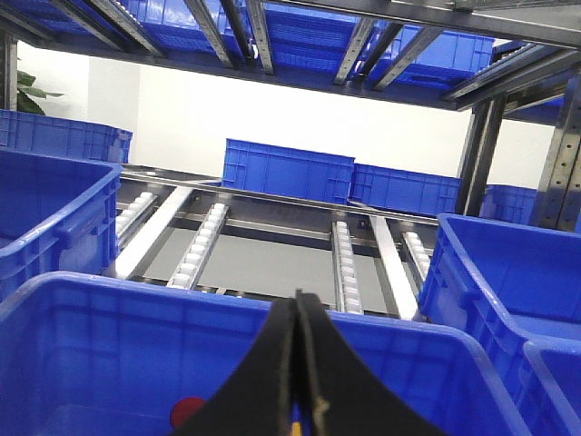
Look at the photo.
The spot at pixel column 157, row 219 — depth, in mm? 847
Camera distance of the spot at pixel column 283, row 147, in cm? 127.3
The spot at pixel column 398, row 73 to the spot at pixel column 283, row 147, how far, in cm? 49.0
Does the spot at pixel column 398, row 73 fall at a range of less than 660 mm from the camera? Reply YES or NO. NO.
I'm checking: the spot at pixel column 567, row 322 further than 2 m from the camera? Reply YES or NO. NO.
